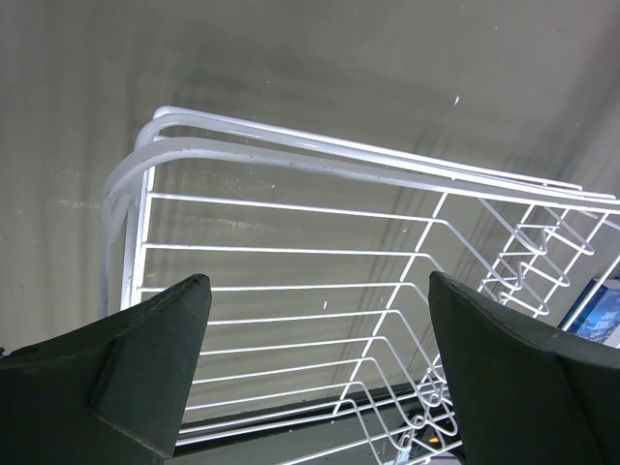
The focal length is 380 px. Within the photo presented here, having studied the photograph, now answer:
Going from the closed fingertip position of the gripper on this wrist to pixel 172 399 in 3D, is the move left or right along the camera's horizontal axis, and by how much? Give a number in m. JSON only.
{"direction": "left", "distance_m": 0.044}

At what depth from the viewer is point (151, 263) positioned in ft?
0.733

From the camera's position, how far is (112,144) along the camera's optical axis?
0.183m

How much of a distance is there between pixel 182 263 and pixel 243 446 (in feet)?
0.710

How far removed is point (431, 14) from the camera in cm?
22.7

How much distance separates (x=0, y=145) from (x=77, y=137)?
0.030 metres

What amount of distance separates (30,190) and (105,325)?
124 millimetres

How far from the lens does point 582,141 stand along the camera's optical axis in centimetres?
36.9

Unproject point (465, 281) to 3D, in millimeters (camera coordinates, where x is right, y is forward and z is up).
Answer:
(157, 394, -50)

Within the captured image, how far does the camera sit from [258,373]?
1.032ft

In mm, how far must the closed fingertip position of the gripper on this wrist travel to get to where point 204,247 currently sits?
110

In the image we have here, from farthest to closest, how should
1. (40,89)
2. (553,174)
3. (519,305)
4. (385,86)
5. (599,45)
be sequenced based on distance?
(519,305)
(553,174)
(599,45)
(385,86)
(40,89)

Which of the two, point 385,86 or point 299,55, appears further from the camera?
point 385,86

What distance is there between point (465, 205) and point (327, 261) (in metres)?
0.138

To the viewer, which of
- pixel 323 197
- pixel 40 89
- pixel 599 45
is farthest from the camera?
pixel 599 45

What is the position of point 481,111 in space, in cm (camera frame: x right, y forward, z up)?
(12.7, 28.6, 9.2)

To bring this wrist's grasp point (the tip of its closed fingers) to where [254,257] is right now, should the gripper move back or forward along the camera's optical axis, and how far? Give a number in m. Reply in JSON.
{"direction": "forward", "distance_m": 0.106}

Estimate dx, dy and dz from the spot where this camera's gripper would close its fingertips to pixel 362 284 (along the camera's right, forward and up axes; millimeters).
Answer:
(39, 170, -24)

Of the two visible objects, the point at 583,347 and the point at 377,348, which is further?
the point at 377,348

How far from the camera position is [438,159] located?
0.289 metres

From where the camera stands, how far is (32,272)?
0.641ft

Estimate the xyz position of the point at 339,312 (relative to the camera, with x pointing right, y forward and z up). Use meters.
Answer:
(0.021, 0.325, -0.068)

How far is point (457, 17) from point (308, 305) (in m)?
0.226

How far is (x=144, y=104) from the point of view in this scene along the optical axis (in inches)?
7.12

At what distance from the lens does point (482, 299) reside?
0.111 meters

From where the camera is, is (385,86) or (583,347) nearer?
(583,347)

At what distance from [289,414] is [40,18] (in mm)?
347
